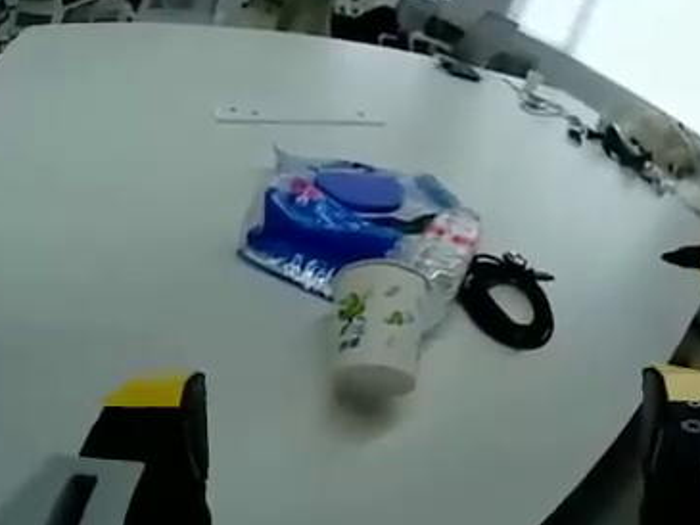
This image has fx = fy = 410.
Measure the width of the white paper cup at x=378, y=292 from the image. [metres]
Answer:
About 0.060 m, judging by the image.
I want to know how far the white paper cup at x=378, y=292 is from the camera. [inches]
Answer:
Maybe 10.5 in.
